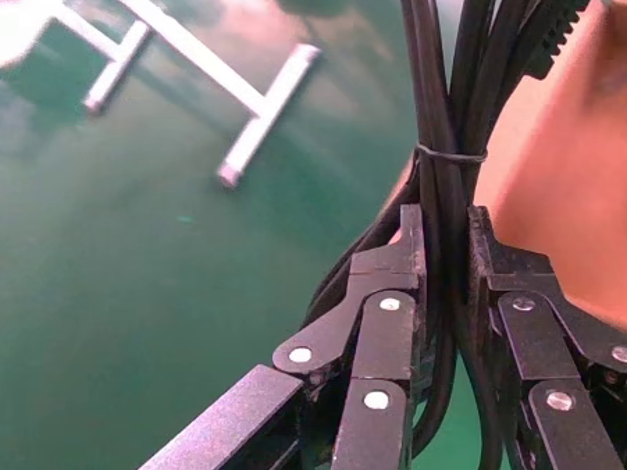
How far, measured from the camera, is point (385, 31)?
0.599 m

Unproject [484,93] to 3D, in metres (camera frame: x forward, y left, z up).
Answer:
(0.144, -0.042, 0.035)

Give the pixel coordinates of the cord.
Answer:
(470, 42)

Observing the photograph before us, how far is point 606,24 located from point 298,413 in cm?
44.5

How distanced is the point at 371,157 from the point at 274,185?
0.357 feet

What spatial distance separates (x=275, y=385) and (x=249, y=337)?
47.1 centimetres

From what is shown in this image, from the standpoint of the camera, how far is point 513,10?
0.136 meters

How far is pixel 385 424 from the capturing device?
8.8 centimetres

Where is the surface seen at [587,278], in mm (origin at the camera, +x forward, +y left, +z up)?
(401, -191, -31)

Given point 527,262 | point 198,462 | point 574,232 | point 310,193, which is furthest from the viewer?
point 310,193

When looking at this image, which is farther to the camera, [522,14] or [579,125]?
[579,125]

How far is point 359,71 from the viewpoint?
0.600 meters

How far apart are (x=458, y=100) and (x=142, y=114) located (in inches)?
26.87

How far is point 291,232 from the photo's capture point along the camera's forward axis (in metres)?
0.577

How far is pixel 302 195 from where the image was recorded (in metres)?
0.587

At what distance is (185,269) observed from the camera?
0.641m

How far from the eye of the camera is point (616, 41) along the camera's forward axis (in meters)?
0.442
